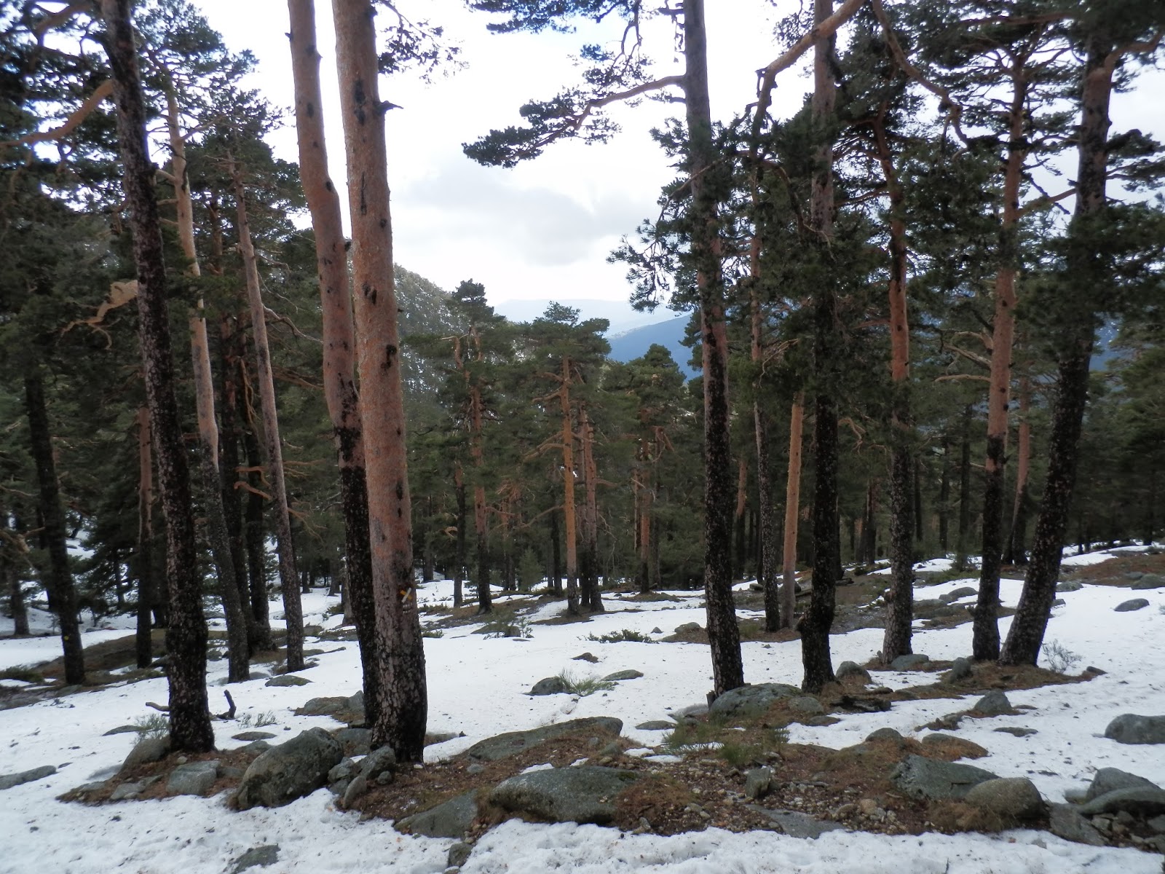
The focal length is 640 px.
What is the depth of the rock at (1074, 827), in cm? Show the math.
Edges: (1049, 815), (1106, 840)
Physical span ≈ 38.5 cm
Span in the image = √((1106 - 1049)² + (840 - 815)²) = 62 px
Distance from the camera = focal length × physical span / span in the image = 640 × 38.5 / 62 = 397.4 cm
